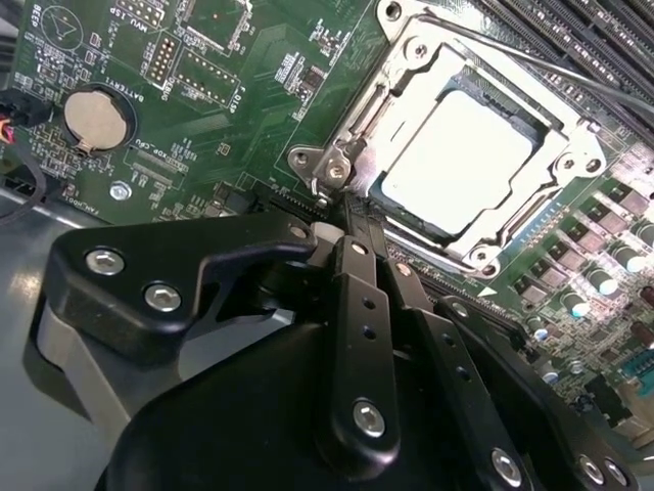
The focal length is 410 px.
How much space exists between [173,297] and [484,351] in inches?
3.05

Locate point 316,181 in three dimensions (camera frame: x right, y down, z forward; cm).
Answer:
(-0.3, -2.3, 14.8)

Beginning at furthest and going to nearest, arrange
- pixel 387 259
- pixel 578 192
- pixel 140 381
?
pixel 578 192 > pixel 387 259 > pixel 140 381

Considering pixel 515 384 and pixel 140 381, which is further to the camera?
pixel 515 384

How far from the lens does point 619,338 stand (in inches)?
7.77

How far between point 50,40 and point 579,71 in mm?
172

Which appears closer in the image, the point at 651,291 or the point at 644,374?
the point at 651,291

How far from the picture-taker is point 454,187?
14.6cm

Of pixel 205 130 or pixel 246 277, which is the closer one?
pixel 246 277

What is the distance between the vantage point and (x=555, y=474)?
0.077 m

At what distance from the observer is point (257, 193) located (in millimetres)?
148

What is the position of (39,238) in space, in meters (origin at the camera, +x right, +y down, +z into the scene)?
(-0.102, -0.002, 0.143)

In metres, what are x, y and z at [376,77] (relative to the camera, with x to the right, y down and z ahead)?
(0.016, -0.053, 0.129)

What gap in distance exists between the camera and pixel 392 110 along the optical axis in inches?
5.25

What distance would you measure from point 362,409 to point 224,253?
0.146 feet

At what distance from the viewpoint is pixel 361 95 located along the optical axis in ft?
0.436

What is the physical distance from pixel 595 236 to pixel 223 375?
0.157 m

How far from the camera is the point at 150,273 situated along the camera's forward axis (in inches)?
2.90

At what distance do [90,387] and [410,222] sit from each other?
4.75 inches

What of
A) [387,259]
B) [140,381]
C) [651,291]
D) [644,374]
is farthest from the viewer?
[644,374]

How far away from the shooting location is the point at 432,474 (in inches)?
2.58

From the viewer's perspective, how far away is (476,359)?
0.342 feet

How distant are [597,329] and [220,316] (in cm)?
18.6
